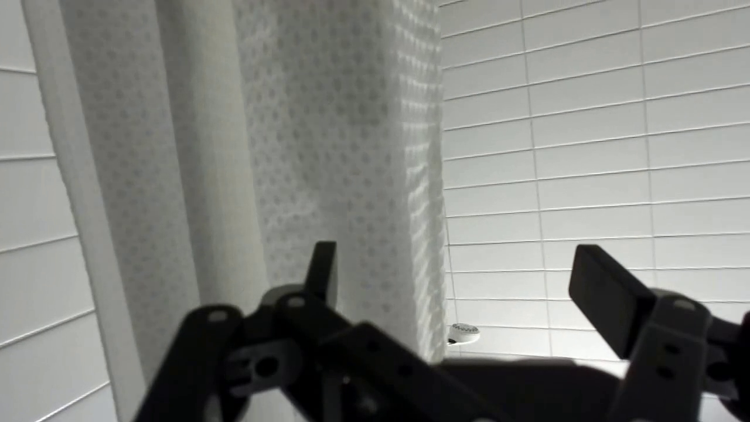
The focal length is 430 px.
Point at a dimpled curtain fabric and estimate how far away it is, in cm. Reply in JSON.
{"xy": [243, 110], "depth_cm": 20.1}
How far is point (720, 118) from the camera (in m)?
0.896
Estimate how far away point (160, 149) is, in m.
0.200
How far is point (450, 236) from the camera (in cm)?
119.0
